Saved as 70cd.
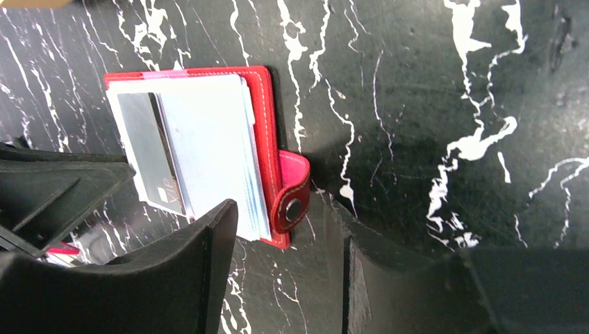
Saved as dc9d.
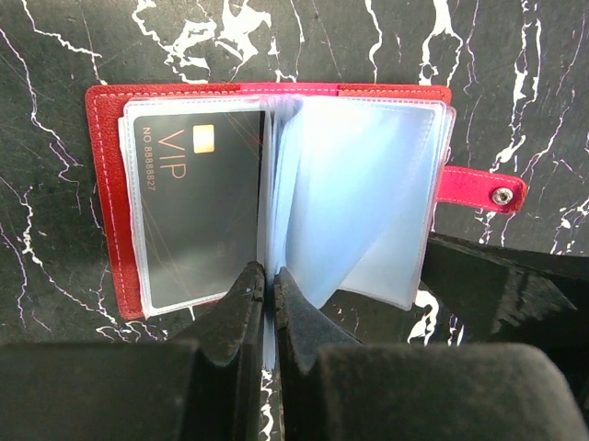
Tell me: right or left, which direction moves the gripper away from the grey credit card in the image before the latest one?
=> right
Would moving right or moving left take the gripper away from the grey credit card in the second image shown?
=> right
